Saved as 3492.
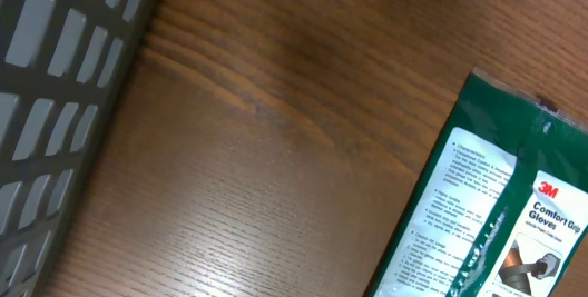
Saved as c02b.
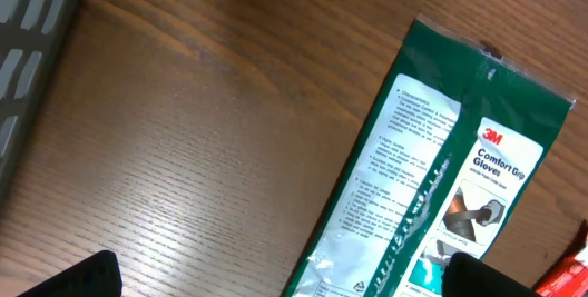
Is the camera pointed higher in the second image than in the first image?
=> no
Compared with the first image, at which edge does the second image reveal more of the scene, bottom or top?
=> bottom
